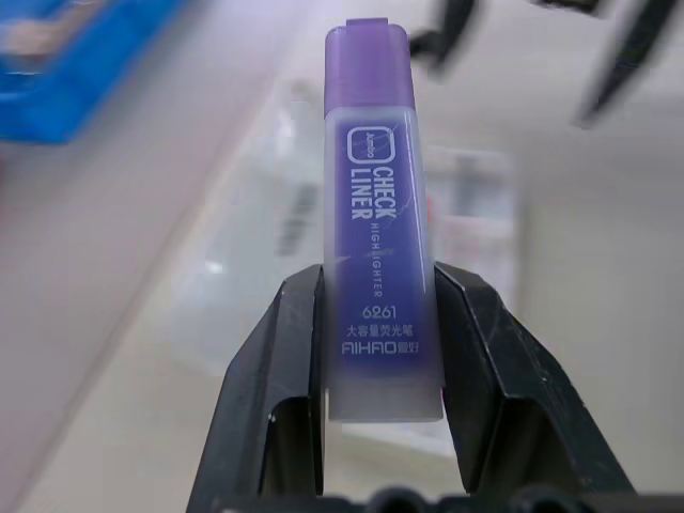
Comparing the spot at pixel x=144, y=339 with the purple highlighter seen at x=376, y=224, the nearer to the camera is the purple highlighter seen at x=376, y=224.
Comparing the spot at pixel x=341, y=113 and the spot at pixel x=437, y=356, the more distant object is the spot at pixel x=341, y=113.
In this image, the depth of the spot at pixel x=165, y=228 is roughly 32 centimetres.
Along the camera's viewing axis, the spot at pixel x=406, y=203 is 9 centimetres out.
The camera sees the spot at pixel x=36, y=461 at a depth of 24 centimetres.
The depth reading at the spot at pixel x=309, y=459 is 6 centimetres.
